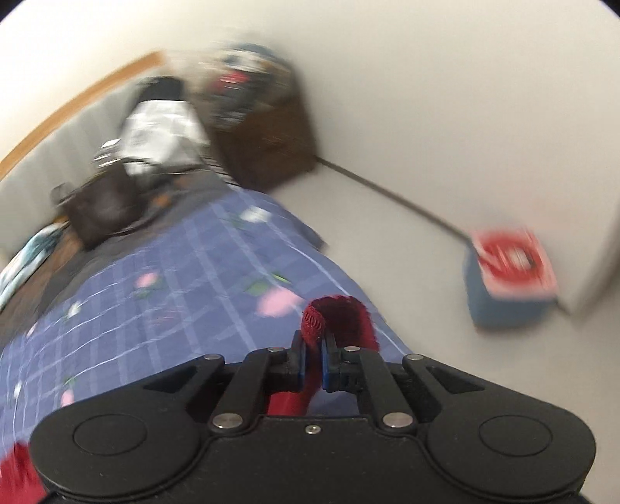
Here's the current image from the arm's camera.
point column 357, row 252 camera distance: 1190 mm.
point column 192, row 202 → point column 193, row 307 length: 422 mm.
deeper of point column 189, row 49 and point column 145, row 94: Point column 189, row 49.
